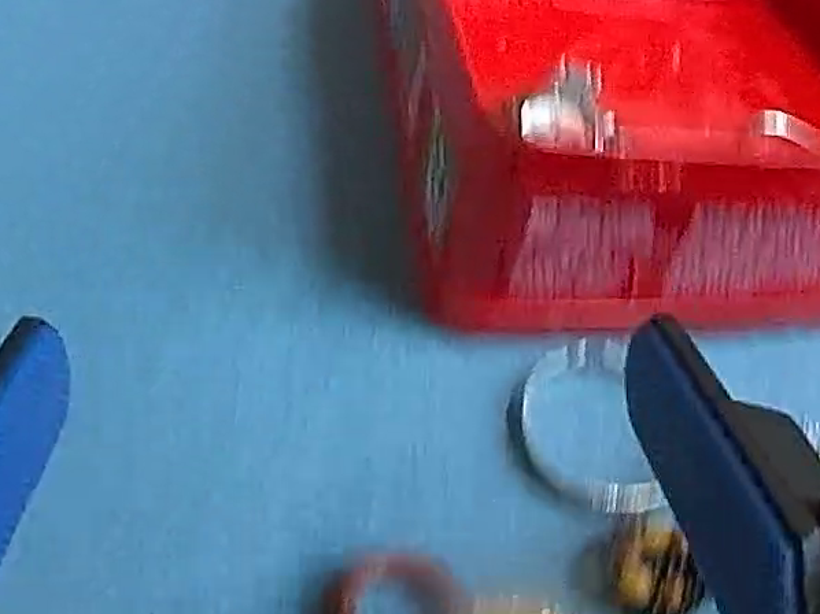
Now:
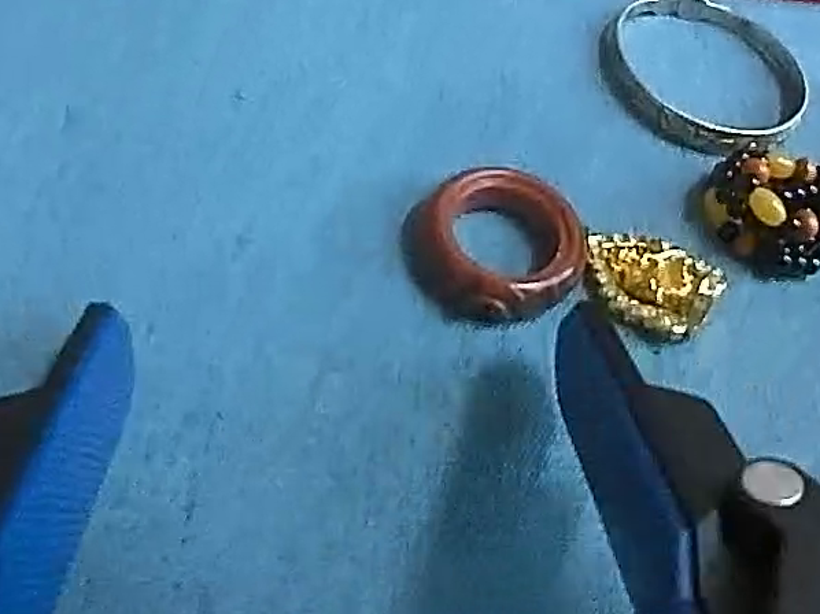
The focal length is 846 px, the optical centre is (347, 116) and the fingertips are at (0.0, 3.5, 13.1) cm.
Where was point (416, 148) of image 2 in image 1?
[329, 524]
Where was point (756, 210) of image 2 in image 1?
[628, 578]
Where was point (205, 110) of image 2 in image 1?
[145, 478]
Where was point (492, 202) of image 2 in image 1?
[390, 581]
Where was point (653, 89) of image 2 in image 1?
[553, 458]
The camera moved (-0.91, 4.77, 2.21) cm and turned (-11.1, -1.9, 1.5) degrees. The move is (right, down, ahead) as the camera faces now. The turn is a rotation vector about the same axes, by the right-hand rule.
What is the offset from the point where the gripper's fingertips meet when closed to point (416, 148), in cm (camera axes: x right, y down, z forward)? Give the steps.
Match in image 1: (329, 524)
Lens distortion: too large to triangulate
Depth ≈ 15.9 cm
Right of the camera = (x - centre x) × depth / focal length = (416 - 347) × 15.9 / 846 = 1.3 cm
Down from the camera = (y - centre y) × depth / focal length = (148 - 116) × 15.9 / 846 = 0.6 cm
Offset = (right, down, depth) - fingertips = (1.3, 0.6, 15.9) - (0.0, 3.5, 13.1) = (1.3, -2.9, 2.8) cm
Between the fingers? no
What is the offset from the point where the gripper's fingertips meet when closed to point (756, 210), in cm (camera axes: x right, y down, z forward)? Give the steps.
Match in image 1: (628, 578)
Lens distortion: too large to triangulate
Depth ≈ 14.0 cm
Right of the camera ≈ 7.4 cm
Down from the camera ≈ 1.7 cm
Offset = (right, down, depth) - fingertips = (7.4, 1.7, 14.0) - (0.0, 3.5, 13.1) = (7.4, -1.8, 0.9) cm
Between the fingers? no
